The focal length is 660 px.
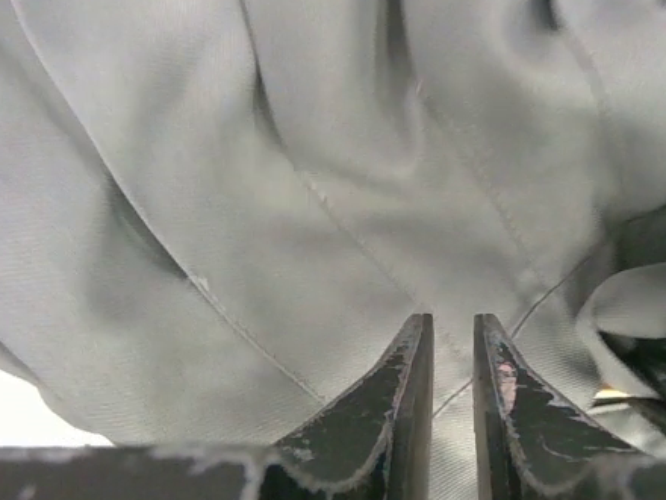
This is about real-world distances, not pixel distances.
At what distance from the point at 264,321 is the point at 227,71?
72 mm

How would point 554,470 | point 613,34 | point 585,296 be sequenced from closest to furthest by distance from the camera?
1. point 554,470
2. point 613,34
3. point 585,296

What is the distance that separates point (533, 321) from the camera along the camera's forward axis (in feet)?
0.691

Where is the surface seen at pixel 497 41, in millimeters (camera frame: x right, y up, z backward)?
(47, 59, -181)

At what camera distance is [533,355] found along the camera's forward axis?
0.700 ft

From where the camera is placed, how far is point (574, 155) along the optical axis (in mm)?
195

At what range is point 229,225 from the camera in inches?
7.67

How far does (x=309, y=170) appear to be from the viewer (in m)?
0.197

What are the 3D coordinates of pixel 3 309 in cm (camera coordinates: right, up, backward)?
(-8.2, -1.5, -18.5)

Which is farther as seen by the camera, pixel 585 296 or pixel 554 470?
pixel 585 296

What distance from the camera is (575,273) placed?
0.686ft

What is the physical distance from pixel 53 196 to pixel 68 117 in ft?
0.068

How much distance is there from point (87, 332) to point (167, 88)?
0.069m

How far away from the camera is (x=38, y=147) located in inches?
7.19

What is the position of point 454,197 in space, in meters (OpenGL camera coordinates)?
(0.038, 0.016, -0.202)

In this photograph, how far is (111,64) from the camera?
0.578 feet

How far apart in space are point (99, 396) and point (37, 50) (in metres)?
0.091

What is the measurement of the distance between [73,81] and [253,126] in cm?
4.5

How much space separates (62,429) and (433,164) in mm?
133

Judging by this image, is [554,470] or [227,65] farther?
[227,65]

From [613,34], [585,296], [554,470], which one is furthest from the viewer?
[585,296]

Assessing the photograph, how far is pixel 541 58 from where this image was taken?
0.596ft

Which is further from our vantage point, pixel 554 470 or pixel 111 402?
pixel 111 402
